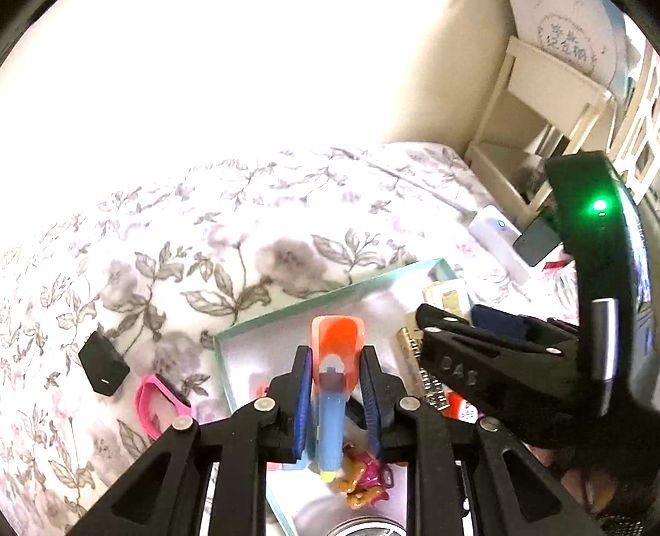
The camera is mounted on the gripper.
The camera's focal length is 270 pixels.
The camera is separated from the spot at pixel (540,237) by 9.3 in.
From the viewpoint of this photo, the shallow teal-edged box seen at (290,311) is 8.6 in away.
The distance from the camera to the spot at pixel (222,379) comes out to 7.2 in.
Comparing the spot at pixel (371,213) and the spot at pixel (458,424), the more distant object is the spot at pixel (371,213).
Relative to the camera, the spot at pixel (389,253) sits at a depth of 11.4 in.
